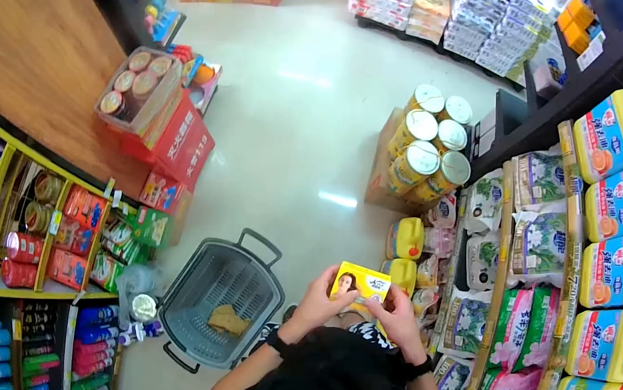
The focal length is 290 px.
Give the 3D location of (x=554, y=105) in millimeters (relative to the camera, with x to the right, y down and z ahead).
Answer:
(728, -253, 599)

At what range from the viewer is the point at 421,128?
1.07m

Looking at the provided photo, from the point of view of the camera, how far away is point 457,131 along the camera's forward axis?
1.10 meters

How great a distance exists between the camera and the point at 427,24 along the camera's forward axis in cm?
158.7

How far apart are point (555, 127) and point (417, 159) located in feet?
1.75

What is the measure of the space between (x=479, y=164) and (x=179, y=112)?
1.26 metres

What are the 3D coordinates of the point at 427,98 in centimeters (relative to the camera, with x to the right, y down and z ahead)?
(49.7, -40.5, 110.6)

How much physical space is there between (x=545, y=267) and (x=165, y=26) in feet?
5.26

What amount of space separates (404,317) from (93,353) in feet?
4.58

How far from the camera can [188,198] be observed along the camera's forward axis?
4.812ft

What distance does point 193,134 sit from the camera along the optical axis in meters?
1.28

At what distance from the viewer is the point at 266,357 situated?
0.43 metres

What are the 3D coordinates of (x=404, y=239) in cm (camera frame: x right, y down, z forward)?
(42.3, 20.4, 126.4)

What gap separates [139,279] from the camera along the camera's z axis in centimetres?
120.5

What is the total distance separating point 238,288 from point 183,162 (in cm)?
64.8

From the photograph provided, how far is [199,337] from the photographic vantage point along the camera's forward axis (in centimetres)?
104.4

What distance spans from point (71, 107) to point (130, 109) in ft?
0.79

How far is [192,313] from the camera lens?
1141mm
